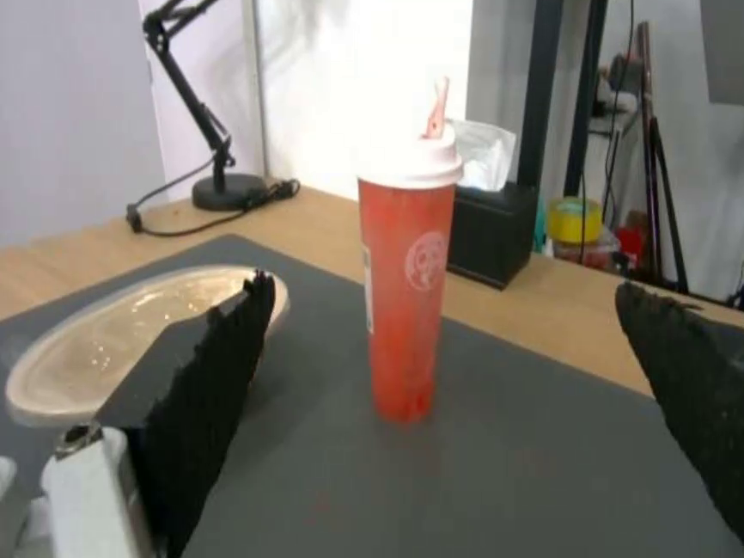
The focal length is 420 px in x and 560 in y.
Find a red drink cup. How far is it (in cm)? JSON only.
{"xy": [406, 285], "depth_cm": 32.9}
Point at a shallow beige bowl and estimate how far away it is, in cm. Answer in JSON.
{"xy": [112, 330], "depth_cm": 37.5}
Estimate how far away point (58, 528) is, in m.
0.060
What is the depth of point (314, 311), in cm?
53.9
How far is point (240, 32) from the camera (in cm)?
92.9
